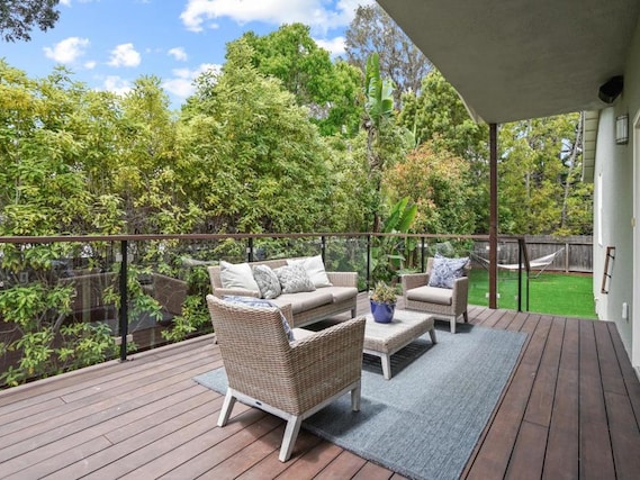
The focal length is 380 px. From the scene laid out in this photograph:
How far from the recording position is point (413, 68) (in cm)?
1701

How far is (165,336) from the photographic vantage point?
3871 millimetres

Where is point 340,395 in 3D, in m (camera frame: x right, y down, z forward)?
(0.12, 0.94, 2.28)

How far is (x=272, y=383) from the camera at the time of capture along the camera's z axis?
207 centimetres

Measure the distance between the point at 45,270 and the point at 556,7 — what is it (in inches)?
170

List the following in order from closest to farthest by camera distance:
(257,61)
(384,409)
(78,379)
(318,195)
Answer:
(384,409), (78,379), (318,195), (257,61)

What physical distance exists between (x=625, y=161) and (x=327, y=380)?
365 centimetres

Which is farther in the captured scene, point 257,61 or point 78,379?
point 257,61

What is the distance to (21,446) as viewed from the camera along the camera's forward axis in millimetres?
2100

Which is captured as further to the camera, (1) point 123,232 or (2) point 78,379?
(1) point 123,232

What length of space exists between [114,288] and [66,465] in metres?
1.81

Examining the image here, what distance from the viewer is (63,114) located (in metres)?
4.70

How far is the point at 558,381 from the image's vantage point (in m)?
2.93

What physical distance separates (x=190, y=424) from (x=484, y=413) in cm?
185

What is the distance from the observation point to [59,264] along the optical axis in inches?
127

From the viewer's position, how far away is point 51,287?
10.4 ft

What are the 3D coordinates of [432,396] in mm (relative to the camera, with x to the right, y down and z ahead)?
(803, 1114, 2663)

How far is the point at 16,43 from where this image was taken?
27.6ft

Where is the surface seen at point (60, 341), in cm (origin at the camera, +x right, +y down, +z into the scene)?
(-210, 82, 314)

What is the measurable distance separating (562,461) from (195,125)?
567cm

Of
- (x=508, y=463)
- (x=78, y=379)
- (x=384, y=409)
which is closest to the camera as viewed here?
(x=508, y=463)

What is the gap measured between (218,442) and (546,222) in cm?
1523

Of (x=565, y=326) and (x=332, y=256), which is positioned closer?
(x=565, y=326)
